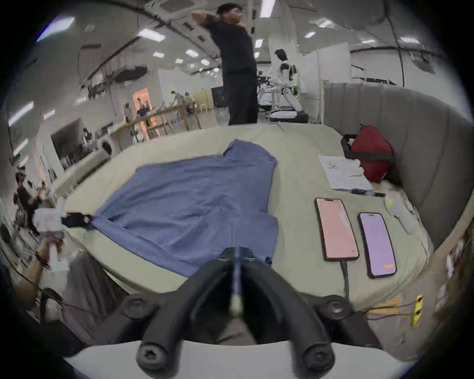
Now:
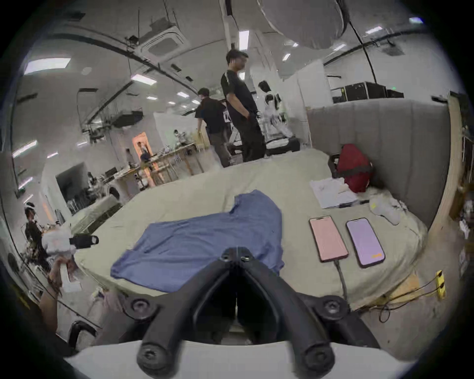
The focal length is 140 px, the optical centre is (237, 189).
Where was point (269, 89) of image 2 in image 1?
[285, 58]
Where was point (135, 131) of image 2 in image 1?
[137, 87]
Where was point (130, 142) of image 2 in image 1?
[130, 97]
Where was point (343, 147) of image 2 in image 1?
[363, 128]
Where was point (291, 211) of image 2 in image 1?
[293, 183]
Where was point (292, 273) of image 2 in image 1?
[285, 267]
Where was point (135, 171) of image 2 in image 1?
[130, 126]
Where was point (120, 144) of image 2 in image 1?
[119, 99]
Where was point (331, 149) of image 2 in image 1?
[346, 128]
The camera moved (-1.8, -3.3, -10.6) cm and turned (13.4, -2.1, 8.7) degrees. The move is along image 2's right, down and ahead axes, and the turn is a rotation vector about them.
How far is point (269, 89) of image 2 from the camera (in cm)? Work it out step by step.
Match in image 1: (285, 58)
Lens distortion: too large to triangulate
Depth ≈ 218.7 cm
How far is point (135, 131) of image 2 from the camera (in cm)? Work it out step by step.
Match in image 1: (137, 87)
Lens distortion: too large to triangulate
Depth ≈ 596.0 cm
